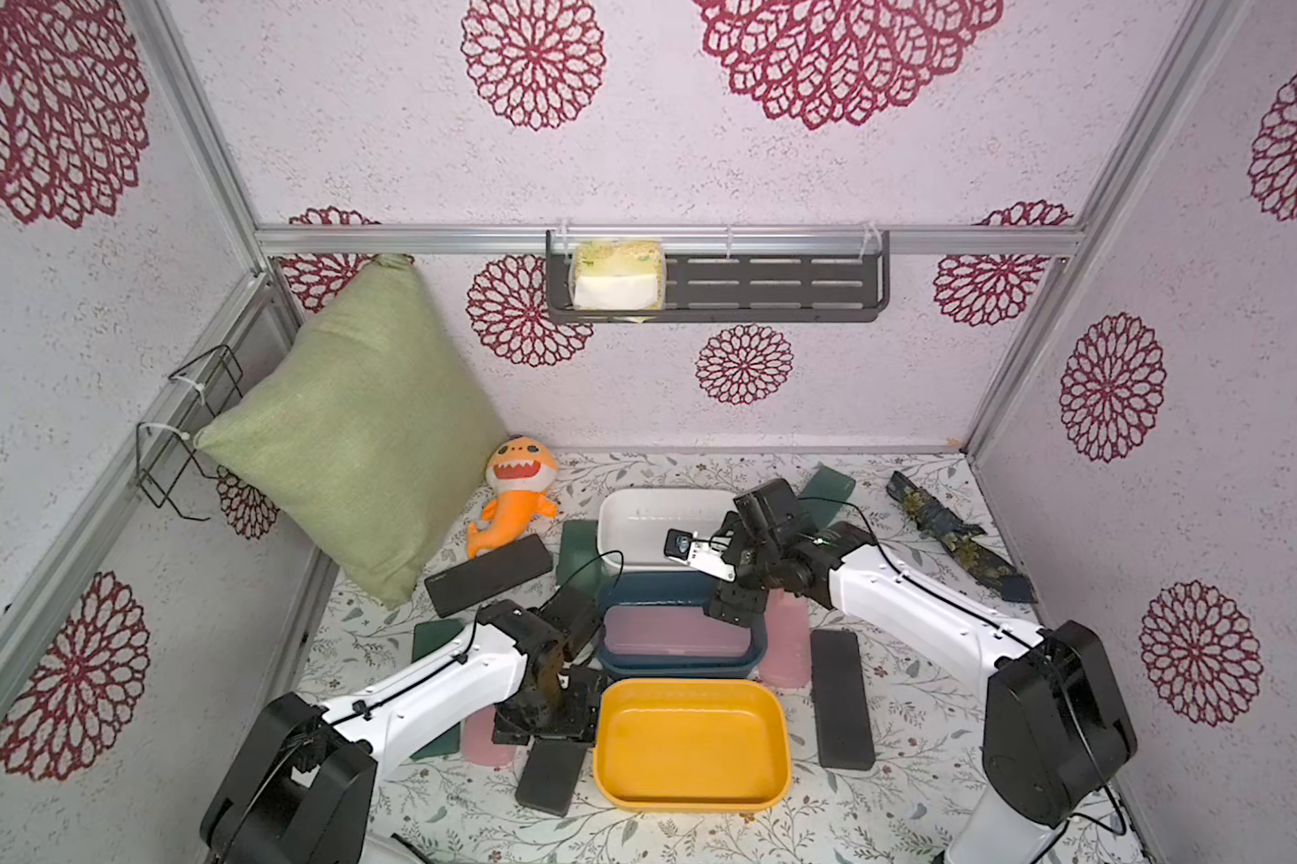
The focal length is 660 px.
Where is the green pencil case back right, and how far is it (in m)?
(824, 494), 1.178 m
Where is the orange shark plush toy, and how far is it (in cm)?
(519, 469), 110.0 cm
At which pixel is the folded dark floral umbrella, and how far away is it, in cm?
(923, 506), 110.5 cm
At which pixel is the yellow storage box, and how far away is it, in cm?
(724, 742), 87.8 cm
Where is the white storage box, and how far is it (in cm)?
(632, 519), 112.6 cm
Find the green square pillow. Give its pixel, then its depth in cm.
(363, 420), 59.3 cm
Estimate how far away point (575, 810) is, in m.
0.837
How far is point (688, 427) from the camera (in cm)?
125.4
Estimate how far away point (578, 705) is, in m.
0.766
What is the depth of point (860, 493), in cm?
118.3
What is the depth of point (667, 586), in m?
0.814
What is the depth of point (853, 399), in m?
1.206
